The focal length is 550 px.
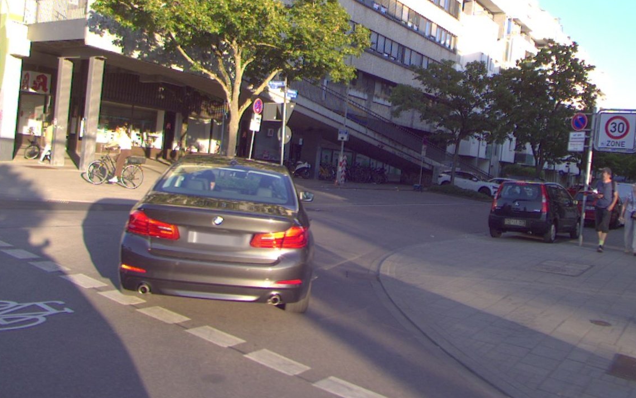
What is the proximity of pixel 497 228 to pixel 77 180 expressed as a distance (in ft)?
43.0

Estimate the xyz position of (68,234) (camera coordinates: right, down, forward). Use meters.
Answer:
(-3.71, 0.51, 8.49)

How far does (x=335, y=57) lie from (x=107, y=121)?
83.2ft

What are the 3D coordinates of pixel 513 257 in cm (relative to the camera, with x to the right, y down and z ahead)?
(386, 110, 1064)

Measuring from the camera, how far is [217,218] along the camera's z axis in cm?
457

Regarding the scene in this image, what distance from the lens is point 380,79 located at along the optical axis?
48.8 m

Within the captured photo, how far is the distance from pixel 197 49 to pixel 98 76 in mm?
4074

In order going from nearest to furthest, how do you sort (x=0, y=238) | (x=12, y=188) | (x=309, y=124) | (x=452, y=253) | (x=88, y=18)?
(x=0, y=238) < (x=452, y=253) < (x=12, y=188) < (x=88, y=18) < (x=309, y=124)

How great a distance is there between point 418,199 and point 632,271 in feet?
62.2

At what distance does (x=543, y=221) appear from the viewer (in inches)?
532

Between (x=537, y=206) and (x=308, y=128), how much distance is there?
2101cm

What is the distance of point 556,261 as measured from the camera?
10403 mm

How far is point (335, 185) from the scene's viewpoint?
3000cm

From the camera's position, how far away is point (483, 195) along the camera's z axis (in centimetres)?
3511

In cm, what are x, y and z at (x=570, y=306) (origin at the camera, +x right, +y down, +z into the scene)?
(325, 132, 694)

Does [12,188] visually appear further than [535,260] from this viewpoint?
Yes

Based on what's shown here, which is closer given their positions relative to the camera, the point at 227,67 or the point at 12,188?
the point at 12,188

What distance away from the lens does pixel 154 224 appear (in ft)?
14.8

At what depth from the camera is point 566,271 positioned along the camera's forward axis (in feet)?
30.6

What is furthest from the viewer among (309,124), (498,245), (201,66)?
(309,124)

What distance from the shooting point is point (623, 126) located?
12263mm

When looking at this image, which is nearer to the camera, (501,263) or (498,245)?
(501,263)

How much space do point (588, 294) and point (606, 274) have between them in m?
1.78
